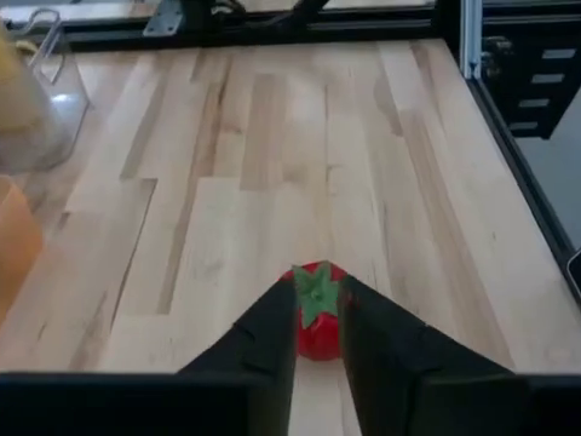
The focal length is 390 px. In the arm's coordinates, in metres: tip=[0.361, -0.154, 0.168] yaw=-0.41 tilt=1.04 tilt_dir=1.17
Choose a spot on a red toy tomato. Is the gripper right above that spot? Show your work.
Red toy tomato: at (316, 277)
Where the gripper would land: (308, 434)
Offset right in the image ≈ 0.008 m
Offset up in the image ≈ 0.080 m
Image right, in the arm's axes = (cos(yaw), sin(yaw)) = (cos(-0.41), sin(-0.41)) = (0.917, -0.399)
Image up, in the arm's axes = (-sin(yaw), cos(yaw)) = (0.399, 0.917)
Move = offset right × image right + offset up × image up = 0.008 × (0.917, -0.399) + 0.080 × (0.399, 0.917) = (0.039, 0.070) m
New position = tip + move = (0.361, -0.154) + (0.039, 0.070) = (0.400, -0.084) m
Length of the move = √(0.039² + 0.070²) = 0.080 m
Lined up (within 0.02 m)? 0.080 ≥ 0.02, so no
